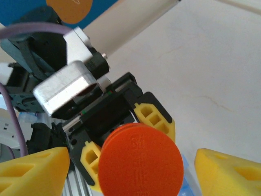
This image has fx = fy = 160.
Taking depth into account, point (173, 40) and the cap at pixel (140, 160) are 22.3 inches apart.
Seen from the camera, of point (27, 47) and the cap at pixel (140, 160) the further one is point (27, 47).
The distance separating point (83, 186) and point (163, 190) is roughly 17.7 inches.
